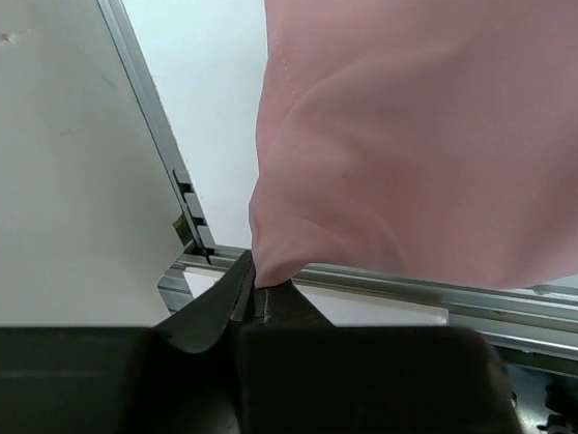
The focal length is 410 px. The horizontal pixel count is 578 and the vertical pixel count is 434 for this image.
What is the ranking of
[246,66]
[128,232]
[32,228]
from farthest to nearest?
[128,232] > [32,228] > [246,66]

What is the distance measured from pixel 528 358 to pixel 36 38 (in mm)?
332

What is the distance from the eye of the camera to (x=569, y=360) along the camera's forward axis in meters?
0.220

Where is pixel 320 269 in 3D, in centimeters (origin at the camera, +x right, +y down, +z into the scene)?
(2.0, 3.4, 26.1)

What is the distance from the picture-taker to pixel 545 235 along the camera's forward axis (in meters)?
0.154

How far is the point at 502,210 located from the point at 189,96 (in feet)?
0.528

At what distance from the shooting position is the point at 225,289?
0.343 feet

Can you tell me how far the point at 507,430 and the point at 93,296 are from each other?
11.58 inches

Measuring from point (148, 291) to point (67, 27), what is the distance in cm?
19.5

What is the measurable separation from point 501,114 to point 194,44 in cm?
14.1

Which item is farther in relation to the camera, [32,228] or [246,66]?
[32,228]

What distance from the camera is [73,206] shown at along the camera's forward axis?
0.259m

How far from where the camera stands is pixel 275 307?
9.3 cm

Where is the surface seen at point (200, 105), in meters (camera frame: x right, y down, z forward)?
(-0.048, -0.060, 0.217)

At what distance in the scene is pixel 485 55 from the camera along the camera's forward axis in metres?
0.135

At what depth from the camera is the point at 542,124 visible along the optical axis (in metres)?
0.140

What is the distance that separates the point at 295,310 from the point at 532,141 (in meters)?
0.109

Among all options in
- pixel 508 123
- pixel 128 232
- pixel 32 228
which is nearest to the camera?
pixel 508 123

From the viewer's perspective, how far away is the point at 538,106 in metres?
0.138

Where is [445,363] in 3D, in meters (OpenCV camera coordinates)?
(0.013, 0.012, 0.033)

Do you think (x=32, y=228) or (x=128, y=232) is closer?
(x=32, y=228)

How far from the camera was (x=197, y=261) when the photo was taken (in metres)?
0.320

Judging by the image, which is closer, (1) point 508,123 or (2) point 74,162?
(1) point 508,123
